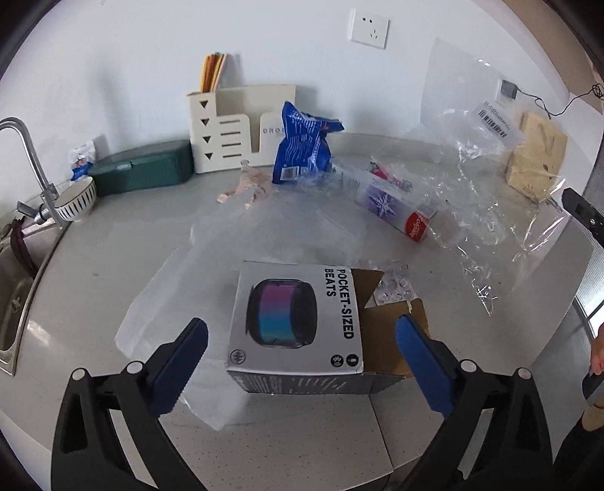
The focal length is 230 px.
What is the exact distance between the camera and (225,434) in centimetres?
14.0

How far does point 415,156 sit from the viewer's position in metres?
0.609

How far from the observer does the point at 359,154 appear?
563 mm

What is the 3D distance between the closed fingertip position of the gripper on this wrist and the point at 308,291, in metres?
0.025

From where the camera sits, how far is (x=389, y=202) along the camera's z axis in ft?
1.083

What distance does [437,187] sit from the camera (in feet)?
1.585

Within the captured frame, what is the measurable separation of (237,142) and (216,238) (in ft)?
0.717

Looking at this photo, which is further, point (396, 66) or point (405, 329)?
point (396, 66)

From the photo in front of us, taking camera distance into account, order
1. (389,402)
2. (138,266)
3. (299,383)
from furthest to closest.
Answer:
1. (138,266)
2. (389,402)
3. (299,383)

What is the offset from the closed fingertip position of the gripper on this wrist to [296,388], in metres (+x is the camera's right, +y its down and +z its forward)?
(-0.003, 0.063, 0.016)

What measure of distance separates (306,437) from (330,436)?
20mm

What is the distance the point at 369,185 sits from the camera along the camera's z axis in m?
0.345

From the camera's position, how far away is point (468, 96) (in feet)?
1.557

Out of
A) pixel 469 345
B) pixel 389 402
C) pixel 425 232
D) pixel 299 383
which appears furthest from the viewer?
pixel 425 232

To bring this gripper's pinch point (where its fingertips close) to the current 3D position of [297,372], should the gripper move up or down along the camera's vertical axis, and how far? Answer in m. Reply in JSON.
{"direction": "down", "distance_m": 0.033}

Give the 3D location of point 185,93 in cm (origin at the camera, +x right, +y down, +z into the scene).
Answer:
(-24.9, -33.9, 36.7)

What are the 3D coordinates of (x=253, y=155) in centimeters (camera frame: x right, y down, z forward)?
(-9.8, -19.3, 43.5)

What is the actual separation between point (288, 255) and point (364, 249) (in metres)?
0.101

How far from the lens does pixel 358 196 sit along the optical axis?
1.221 ft

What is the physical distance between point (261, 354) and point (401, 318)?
0.079 m

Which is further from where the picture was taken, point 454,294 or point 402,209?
point 402,209

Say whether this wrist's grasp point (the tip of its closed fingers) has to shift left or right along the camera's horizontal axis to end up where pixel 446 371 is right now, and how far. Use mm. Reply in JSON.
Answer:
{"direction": "right", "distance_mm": 50}

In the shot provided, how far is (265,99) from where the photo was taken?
38.7 centimetres

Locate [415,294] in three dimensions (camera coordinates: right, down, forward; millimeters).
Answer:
(138, 52, 257)

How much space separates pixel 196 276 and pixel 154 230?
13.1 cm

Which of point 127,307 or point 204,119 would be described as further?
point 204,119

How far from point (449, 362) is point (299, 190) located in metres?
0.368
